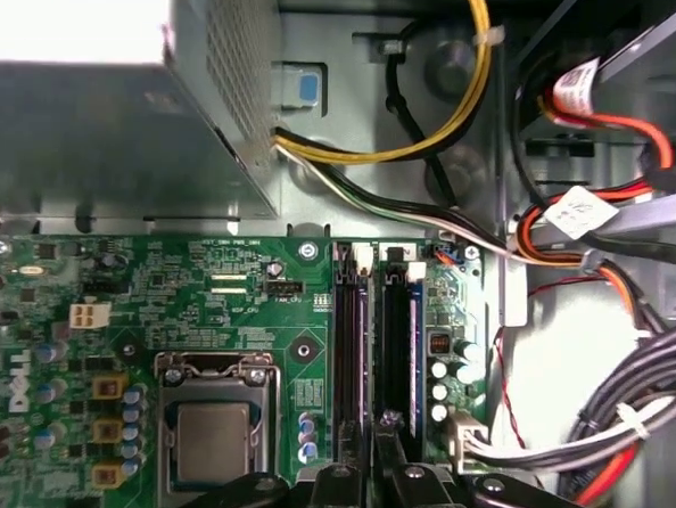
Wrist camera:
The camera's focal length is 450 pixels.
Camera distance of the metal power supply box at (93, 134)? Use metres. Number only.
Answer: 0.087
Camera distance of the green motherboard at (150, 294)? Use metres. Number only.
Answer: 0.195
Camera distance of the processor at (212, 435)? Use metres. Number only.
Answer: 0.187
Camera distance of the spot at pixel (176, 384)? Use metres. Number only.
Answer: 0.190
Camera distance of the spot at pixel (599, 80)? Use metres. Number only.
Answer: 0.148
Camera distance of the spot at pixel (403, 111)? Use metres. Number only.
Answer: 0.212
